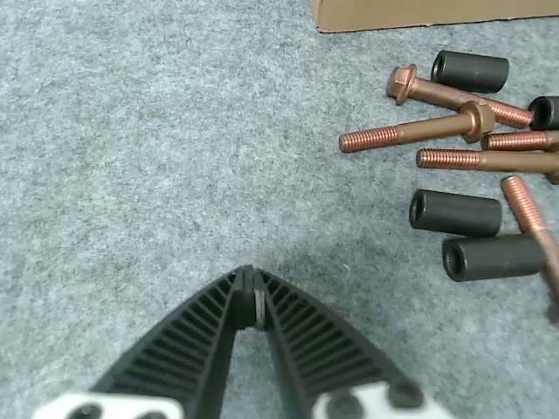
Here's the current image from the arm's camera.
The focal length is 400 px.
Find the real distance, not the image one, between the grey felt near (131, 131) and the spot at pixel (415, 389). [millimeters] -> 117 millimetres
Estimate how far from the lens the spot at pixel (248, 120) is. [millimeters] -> 149 millimetres
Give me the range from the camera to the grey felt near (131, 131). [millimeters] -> 141 millimetres
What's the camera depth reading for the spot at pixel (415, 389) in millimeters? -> 77 millimetres
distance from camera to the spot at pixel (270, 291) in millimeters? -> 116 millimetres
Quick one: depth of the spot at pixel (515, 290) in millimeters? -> 138 millimetres
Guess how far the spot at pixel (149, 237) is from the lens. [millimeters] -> 132 millimetres
